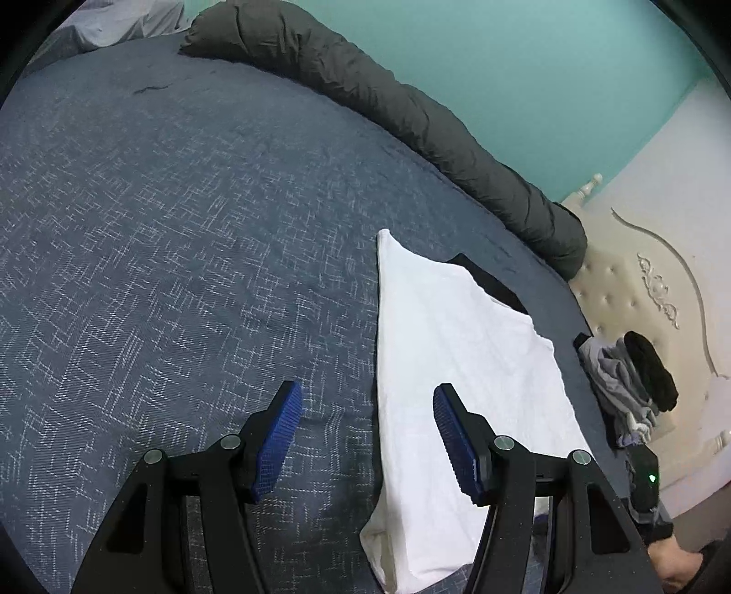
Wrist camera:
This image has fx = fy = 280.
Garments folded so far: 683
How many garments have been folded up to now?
683 garments
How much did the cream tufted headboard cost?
I can't tell its price from a photo.
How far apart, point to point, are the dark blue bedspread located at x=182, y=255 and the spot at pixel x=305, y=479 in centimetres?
16.9 cm.
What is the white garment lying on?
A dark blue bedspread
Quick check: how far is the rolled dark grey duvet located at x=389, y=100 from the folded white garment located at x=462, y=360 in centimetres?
76.6 cm.
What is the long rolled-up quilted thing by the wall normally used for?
Keeping warm while sleeping
